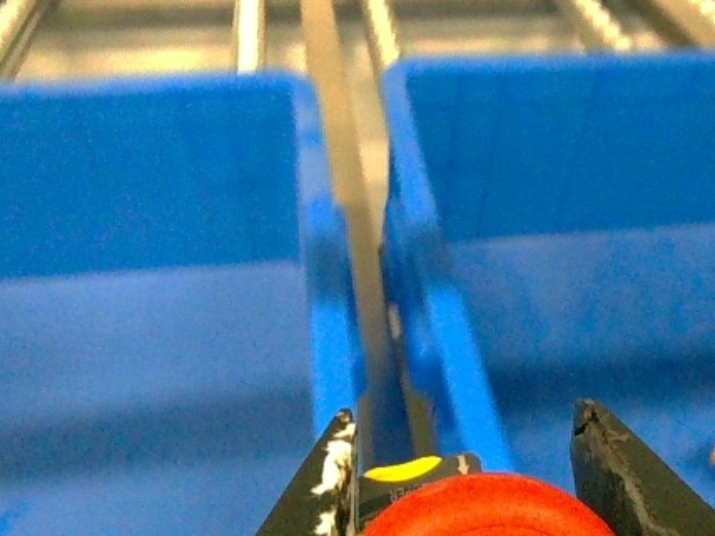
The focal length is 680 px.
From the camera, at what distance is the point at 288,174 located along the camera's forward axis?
0.450m

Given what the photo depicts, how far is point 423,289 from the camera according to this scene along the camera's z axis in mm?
290

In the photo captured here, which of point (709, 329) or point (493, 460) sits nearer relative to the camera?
point (493, 460)

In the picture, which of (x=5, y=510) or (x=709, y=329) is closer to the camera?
(x=5, y=510)

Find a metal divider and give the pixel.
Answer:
(346,182)

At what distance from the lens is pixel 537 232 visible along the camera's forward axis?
525mm

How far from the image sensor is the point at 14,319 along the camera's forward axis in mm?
485

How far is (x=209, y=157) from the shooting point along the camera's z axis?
17.27 inches

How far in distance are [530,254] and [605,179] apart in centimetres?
8.0

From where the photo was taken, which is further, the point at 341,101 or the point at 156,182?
the point at 341,101

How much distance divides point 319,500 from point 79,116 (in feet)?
1.286

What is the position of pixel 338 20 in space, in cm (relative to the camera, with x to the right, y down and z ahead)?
(-2.5, -33.6, 92.5)

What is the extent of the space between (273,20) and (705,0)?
59.9 centimetres

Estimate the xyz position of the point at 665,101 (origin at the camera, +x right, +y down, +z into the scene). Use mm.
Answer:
(210, -114, 446)

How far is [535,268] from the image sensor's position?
51.0cm

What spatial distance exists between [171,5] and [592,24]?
583 mm

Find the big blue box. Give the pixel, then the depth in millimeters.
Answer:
(436, 348), 269 millimeters

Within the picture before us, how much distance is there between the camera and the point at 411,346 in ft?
0.993

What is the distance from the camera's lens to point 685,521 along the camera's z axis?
0.226ft
